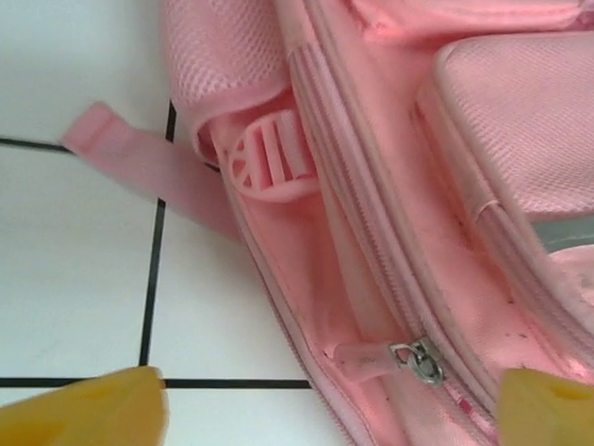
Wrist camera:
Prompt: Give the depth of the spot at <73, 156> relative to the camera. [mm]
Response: Roughly 224 millimetres from the viewpoint.

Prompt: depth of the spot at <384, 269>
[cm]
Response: It's 13.9 centimetres away.

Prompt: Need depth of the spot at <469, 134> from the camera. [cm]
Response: The spot at <469, 134> sits about 15.0 centimetres away.

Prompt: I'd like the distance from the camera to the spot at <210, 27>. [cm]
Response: Depth: 19.6 centimetres.

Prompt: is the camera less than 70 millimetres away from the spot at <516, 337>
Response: nope

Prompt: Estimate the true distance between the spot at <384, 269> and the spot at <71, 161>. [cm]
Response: Around 15.8 centimetres, point to point.

